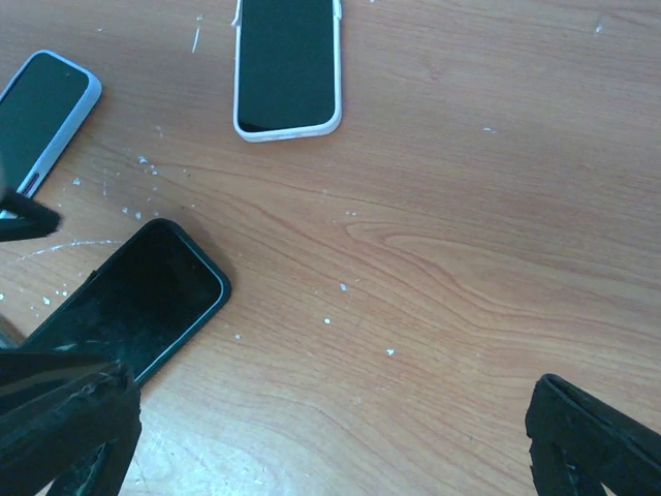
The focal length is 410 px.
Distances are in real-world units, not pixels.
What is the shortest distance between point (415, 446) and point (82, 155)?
1.038 ft

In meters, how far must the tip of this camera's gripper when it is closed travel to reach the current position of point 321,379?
0.157

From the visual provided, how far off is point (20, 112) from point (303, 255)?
10.31 inches

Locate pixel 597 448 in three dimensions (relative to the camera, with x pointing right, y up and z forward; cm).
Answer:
(4.9, -3.7, 7.3)

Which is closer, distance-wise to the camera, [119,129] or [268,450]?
[268,450]

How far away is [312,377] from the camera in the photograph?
246mm

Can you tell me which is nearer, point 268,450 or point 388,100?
point 268,450

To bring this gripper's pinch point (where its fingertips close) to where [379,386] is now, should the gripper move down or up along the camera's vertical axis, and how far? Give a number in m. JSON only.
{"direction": "down", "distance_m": 0.050}

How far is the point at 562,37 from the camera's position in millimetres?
263

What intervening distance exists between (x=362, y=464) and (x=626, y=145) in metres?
0.246

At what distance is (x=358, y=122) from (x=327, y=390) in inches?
6.91

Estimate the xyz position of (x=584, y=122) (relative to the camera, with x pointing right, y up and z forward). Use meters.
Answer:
(0.158, 0.077, 0.249)

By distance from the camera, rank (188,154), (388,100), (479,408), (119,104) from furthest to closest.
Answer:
(119,104), (188,154), (388,100), (479,408)

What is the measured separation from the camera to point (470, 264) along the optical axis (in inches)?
9.58

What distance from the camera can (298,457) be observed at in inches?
9.36

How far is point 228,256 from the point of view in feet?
0.895

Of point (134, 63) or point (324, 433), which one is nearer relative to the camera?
point (324, 433)

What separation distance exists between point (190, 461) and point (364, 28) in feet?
1.033

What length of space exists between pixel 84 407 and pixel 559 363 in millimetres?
231

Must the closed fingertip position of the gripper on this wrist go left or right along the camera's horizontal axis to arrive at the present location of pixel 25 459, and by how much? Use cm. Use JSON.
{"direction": "left", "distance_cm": 5.0}

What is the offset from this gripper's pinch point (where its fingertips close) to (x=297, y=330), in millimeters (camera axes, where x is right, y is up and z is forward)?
(-22, -20, 158)

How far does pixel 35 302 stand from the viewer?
293 millimetres

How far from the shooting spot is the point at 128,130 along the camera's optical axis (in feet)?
1.017

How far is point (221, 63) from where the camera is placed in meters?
0.307

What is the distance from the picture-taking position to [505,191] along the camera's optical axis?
0.815ft

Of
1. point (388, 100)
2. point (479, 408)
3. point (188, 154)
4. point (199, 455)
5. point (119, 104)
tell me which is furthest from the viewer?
point (119, 104)

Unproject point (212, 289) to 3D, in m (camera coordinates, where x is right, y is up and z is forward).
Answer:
(-0.075, -0.028, 0.256)
